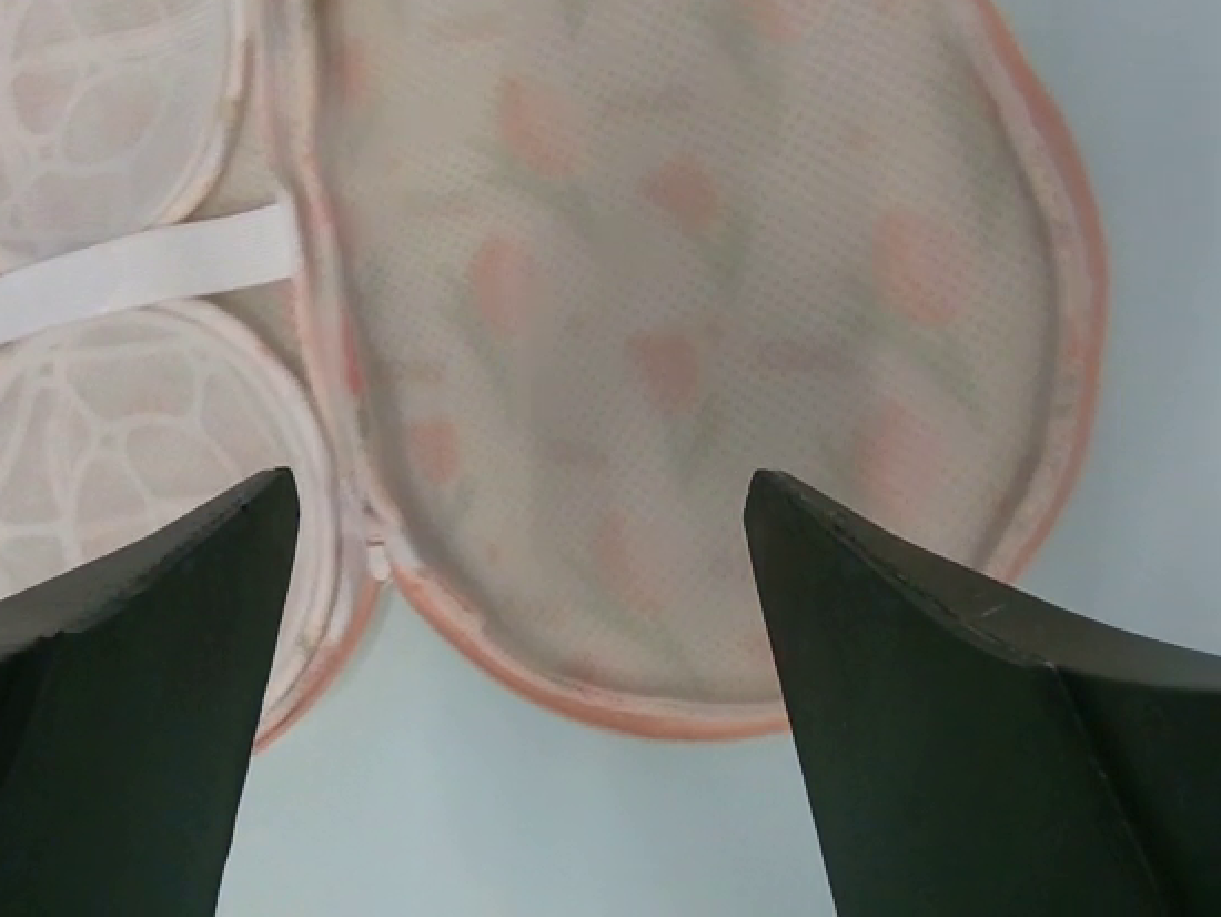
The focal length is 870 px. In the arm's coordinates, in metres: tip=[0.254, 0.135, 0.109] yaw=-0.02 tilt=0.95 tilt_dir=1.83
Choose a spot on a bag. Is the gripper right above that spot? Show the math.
Bag: pixel (667, 185)
Going straight down, the gripper lands at: (639, 456)
Error right in the picture ≈ 0.009 m
Error up in the picture ≈ 0.068 m
Picture right, in the arm's axes = (cos(yaw), sin(yaw)) = (cos(-0.02), sin(-0.02)) = (1.000, -0.020)
Picture up, in the arm's axes = (-sin(yaw), cos(yaw)) = (0.020, 1.000)
Move = error right × picture right + error up × picture up = 0.009 × (1.000, -0.020) + 0.068 × (0.020, 1.000) = (0.010, 0.068) m
New position = tip + move = (0.254, 0.135) + (0.010, 0.068) = (0.264, 0.203) m
Distance to move = √(0.010² + 0.068²) = 0.069 m
Lined up (within 0.02 m)? 0.069 ≥ 0.02, so no
